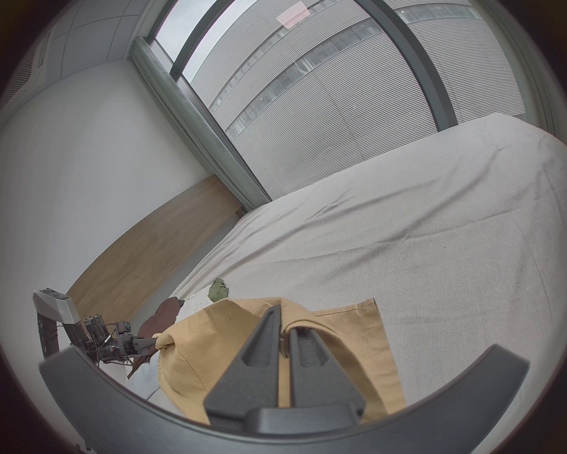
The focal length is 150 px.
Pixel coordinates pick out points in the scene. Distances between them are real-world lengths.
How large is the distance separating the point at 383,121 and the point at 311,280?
96.2cm

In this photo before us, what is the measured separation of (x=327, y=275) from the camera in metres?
0.28

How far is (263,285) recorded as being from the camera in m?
0.38

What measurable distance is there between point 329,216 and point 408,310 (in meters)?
0.34

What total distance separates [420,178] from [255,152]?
44.19 inches

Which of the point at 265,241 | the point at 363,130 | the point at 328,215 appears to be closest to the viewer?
the point at 328,215

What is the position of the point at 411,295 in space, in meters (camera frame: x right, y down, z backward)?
(0.170, 0.089, -0.155)

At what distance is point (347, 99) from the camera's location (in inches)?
27.08

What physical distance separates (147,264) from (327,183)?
1149 mm

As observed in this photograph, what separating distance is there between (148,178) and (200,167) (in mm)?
478

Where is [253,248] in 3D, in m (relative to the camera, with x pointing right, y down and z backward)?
(-0.121, 0.084, -0.618)

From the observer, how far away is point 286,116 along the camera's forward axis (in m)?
0.89

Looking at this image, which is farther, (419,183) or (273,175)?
(273,175)

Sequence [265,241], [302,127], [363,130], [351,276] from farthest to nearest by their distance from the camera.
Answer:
[302,127] > [363,130] > [265,241] > [351,276]

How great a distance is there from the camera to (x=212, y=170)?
1215 millimetres

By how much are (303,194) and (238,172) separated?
23.94 inches

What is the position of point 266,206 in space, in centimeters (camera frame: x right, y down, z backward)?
(-12.2, -15.9, -113.9)

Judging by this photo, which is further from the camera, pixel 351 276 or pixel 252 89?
pixel 252 89

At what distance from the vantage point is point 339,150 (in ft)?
2.90

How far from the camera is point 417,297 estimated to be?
149 millimetres

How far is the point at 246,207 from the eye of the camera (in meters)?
1.36

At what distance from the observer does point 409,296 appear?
0.16m

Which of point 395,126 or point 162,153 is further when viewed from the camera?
point 162,153
